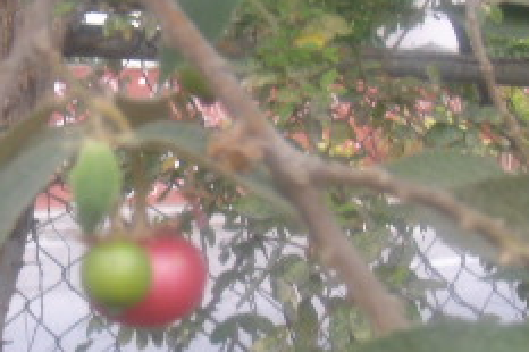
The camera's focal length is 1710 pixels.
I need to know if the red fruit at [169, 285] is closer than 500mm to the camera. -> Yes.
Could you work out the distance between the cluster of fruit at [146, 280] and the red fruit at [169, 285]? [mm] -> Approximately 11mm.
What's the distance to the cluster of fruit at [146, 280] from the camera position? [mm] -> Close to 229mm.
